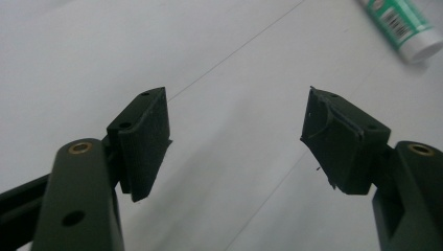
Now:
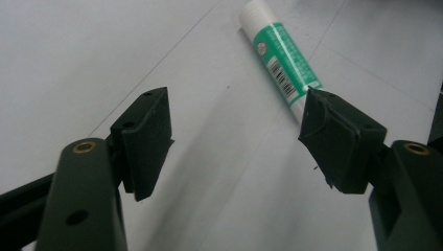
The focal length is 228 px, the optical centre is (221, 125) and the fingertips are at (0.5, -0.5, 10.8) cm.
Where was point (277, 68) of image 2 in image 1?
[391, 17]
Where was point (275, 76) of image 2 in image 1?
[388, 24]
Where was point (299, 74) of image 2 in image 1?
[415, 18]
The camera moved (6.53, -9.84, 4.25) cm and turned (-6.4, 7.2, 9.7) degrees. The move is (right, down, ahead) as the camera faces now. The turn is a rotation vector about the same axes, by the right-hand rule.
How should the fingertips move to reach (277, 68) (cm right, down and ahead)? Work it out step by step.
In image 1: (391, 17)
Lens distortion: small
Corrected for the turn = (391, 17) rotated by (6.4, -7.2, -9.7) degrees = (338, -31)
Shift in y = -31 − 68 = -99 px
Pixels from centre = -31 − 125 = -156 px
Depth = (focal length × move down − pixels from centre × move ahead) ÷ shift = (228 × (-9.84) − (-156) × 4.25) ÷ (-99) = (-2243.52 − (-663)) ÷ (-99) = -1580.52 ÷ (-99) = 16.0 cm
Right of the camera = (x − centre x) × depth ÷ focal length = (277 − 221) × 16.0 ÷ 228 = 3.9 cm
Down from the camera = (y − centre y) × depth ÷ focal length = (68 − 125) × 16.0 ÷ 228 = -4.0 cm
From the fingertips = (right, down, depth) − fingertips = (3.9, -4.0, 16.0) − (0.5, -0.5, 10.8) = (3.4, -3.5, 5.2) cm
Between the fingers? no
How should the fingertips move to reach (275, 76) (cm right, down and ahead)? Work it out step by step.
In image 1: (388, 24)
Lens distortion: small
Corrected for the turn = (388, 24) rotated by (6.4, -7.2, -9.7) degrees = (336, -23)
Shift in y = -23 − 76 = -99 px
Pixels from centre = -23 − 125 = -148 px
Depth = (focal length × move down − pixels from centre × move ahead) ÷ shift = (228 × (-9.84) − (-148) × 4.25) ÷ (-99) = (-2243.52 − (-629)) ÷ (-99) = -1614.52 ÷ (-99) = 16.3 cm
Right of the camera = (x − centre x) × depth ÷ focal length = (275 − 221) × 16.3 ÷ 228 = 3.9 cm
Down from the camera = (y − centre y) × depth ÷ focal length = (76 − 125) × 16.3 ÷ 228 = -3.5 cm
From the fingertips = (right, down, depth) − fingertips = (3.9, -3.5, 16.3) − (0.5, -0.5, 10.8) = (3.4, -3.0, 5.5) cm
Between the fingers? no
